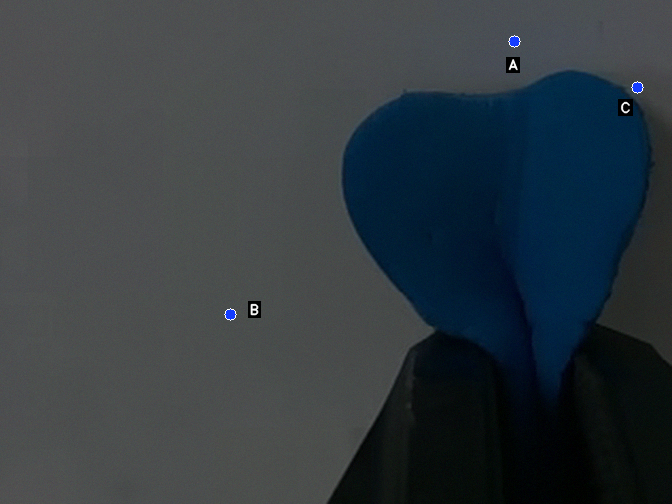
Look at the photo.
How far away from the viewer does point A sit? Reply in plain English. That's 10.3 cm.
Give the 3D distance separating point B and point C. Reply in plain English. 7.1 cm or so.
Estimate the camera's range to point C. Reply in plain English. Looks like 10.1 cm.
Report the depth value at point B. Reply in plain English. It's about 13.6 cm away.
